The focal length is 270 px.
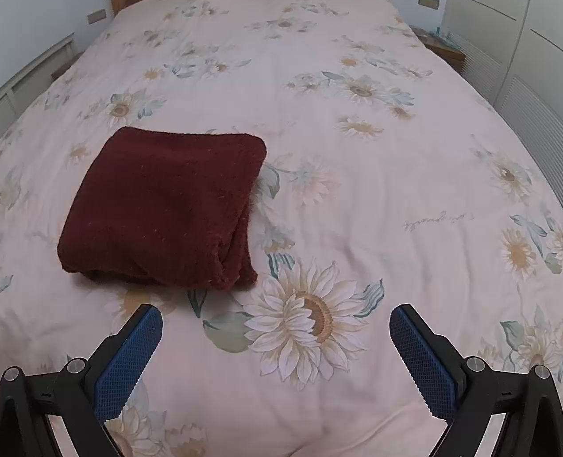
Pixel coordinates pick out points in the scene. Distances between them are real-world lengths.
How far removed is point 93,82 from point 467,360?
1.064 m

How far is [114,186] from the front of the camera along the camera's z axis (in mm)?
291

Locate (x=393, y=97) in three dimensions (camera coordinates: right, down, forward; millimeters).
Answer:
(265, -309, 552)

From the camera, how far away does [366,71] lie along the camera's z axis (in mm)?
632

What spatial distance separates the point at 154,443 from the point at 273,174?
38.5 cm

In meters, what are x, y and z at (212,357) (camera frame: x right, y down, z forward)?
(-0.071, 0.135, 0.256)

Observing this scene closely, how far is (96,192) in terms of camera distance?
0.942ft

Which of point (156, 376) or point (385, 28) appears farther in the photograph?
point (385, 28)

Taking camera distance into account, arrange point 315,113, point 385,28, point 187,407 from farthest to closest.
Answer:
point 385,28 → point 315,113 → point 187,407

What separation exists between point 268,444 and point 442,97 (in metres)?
0.812

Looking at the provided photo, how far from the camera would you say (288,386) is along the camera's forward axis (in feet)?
0.798

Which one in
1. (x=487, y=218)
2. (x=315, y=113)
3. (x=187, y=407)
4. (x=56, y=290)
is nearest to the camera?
(x=187, y=407)

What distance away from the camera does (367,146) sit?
44.0 centimetres

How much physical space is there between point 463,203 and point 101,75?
110.4cm

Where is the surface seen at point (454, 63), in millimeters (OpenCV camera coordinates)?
(1160, -1092, 1299)

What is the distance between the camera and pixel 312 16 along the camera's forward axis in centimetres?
94.4

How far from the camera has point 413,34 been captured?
946 mm

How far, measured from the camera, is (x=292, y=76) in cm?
59.2

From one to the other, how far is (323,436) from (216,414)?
0.356 feet

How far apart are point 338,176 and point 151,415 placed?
15.67 inches

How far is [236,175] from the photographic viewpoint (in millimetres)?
306

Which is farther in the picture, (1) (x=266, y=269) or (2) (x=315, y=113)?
(2) (x=315, y=113)

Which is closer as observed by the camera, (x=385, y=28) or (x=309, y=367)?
(x=309, y=367)
